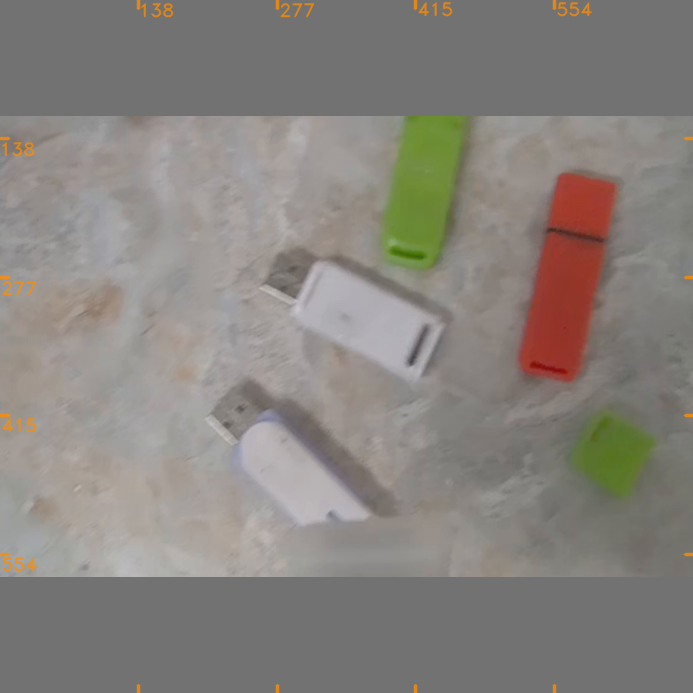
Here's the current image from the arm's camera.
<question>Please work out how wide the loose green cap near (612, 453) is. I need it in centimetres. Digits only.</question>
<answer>1.9</answer>
